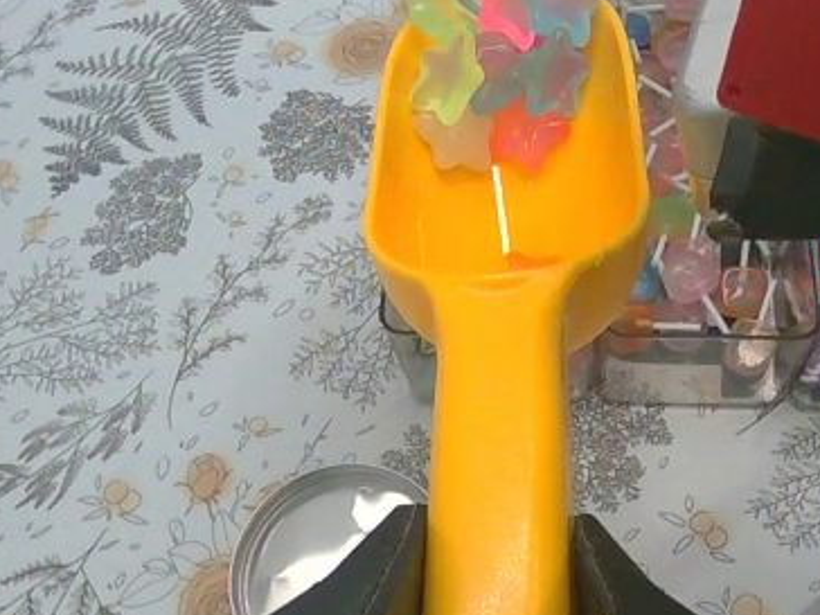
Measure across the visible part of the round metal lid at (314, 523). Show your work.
Actual span: about 7.5 cm
Edge pixels: (231, 589), (383, 469)
Span in the image = sqrt((383 - 231)^2 + (589 - 469)^2) = 194 px
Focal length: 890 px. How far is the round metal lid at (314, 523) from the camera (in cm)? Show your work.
Depth = focal length * actual span / span in the image = 890 * 7.5 / 194 = 34.4 cm
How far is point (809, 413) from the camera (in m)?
0.358
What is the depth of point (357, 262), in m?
0.401
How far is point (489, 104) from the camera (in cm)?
20.8
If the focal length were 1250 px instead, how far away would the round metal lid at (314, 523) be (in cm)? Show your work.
Depth = focal length * actual span / span in the image = 1250 * 7.5 / 194 = 48.3 cm
